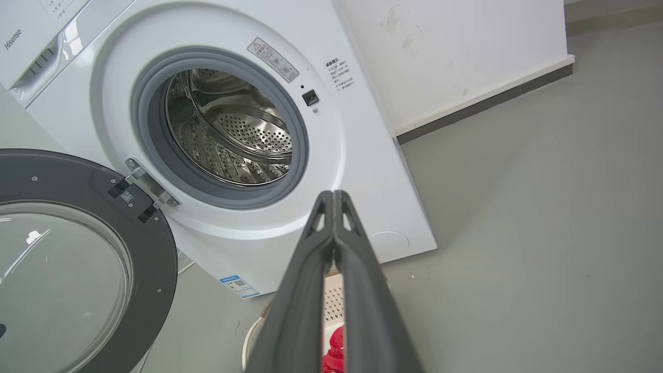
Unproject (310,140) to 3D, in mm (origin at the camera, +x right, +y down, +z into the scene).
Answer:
(-35, -85, 489)

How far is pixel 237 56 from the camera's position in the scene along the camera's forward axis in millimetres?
411

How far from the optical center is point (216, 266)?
71.5 centimetres

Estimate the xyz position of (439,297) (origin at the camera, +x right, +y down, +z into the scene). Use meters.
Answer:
(0.251, 0.254, 0.568)

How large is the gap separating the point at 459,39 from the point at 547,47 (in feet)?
1.03

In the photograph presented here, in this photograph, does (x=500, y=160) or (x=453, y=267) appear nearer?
(x=453, y=267)

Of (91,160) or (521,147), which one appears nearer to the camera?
(91,160)

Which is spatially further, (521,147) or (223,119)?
(223,119)

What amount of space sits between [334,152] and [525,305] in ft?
1.56

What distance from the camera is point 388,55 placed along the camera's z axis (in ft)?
2.97

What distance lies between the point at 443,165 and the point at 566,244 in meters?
0.43

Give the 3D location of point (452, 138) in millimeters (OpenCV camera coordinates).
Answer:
(477, -176, 969)

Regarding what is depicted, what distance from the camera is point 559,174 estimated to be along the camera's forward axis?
643mm

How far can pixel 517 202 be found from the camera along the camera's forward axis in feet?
2.12

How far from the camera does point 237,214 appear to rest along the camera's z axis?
0.62 metres

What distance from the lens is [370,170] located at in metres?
0.50

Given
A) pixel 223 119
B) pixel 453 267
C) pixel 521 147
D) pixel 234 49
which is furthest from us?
pixel 223 119

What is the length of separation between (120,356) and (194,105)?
71.0 centimetres

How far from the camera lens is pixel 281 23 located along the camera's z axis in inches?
14.25

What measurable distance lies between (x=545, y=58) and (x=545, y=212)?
63.2 cm

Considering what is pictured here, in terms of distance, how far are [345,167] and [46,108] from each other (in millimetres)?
584

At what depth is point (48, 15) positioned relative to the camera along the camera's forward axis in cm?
37.7

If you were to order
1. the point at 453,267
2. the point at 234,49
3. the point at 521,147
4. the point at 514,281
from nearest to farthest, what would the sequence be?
the point at 234,49
the point at 514,281
the point at 453,267
the point at 521,147
